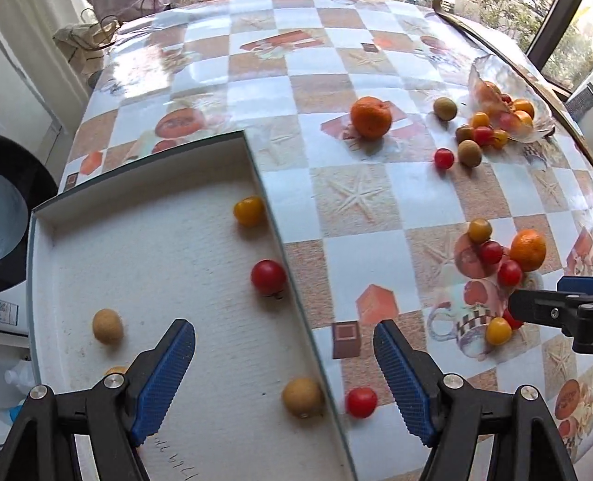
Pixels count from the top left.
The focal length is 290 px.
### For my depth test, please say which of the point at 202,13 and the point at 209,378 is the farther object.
The point at 202,13

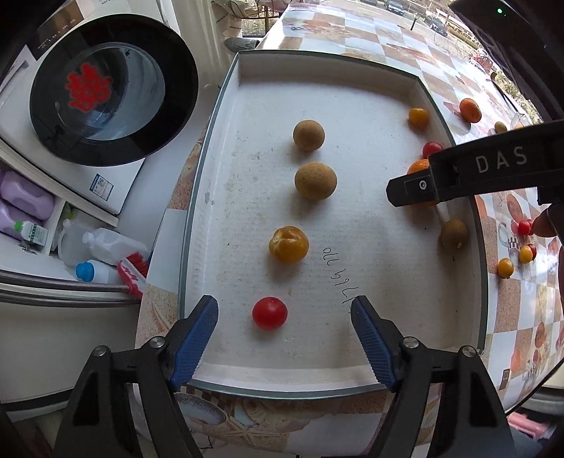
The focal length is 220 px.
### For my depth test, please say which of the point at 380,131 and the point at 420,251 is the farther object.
The point at 380,131

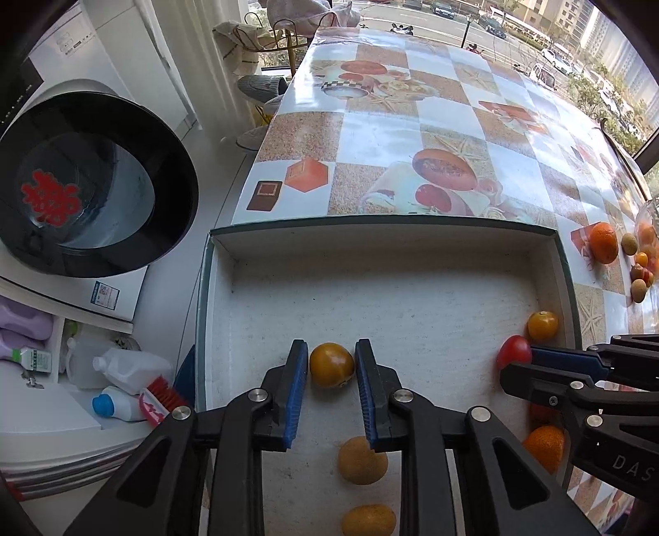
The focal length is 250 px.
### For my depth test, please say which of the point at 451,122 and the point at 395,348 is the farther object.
The point at 451,122

